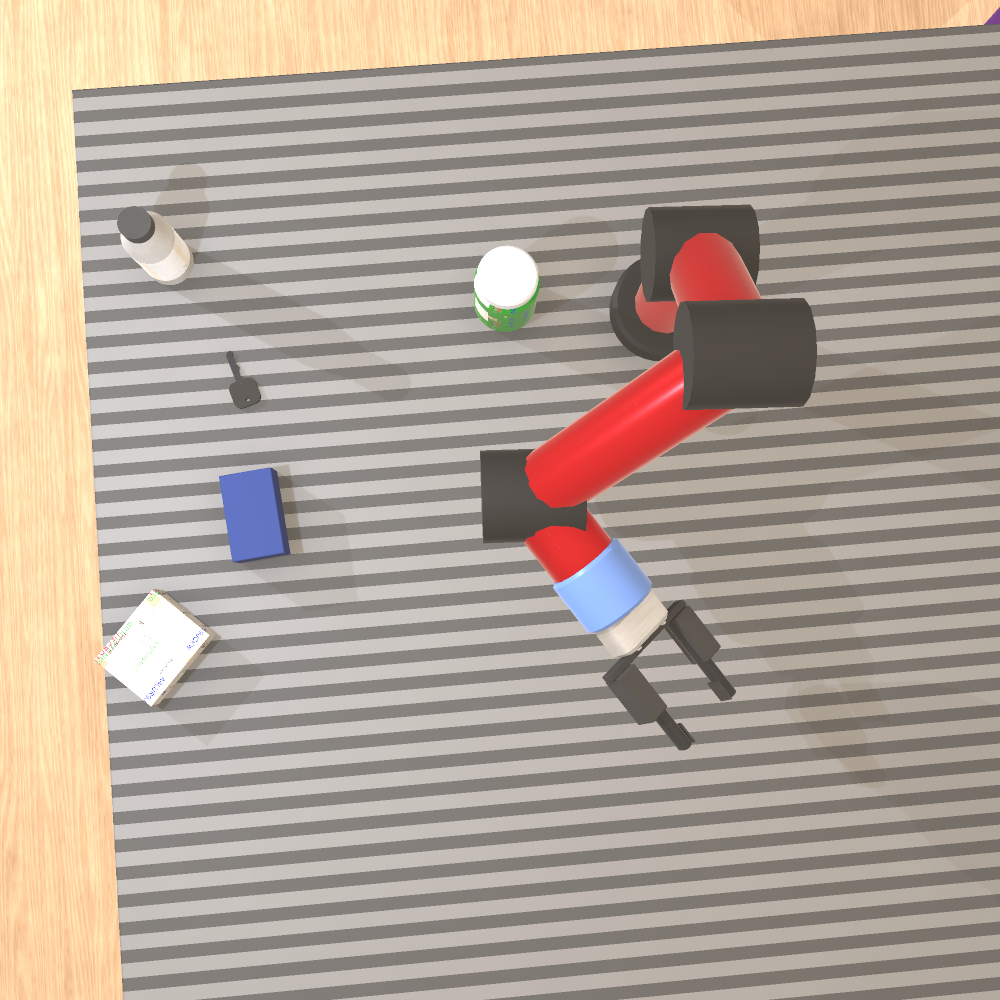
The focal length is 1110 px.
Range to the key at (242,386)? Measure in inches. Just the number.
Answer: 42.9
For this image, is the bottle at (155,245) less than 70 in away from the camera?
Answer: yes
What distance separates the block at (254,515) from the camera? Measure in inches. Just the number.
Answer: 41.1
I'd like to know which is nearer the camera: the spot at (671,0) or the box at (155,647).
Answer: box at (155,647)
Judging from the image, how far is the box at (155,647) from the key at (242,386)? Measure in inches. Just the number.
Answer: 10.4
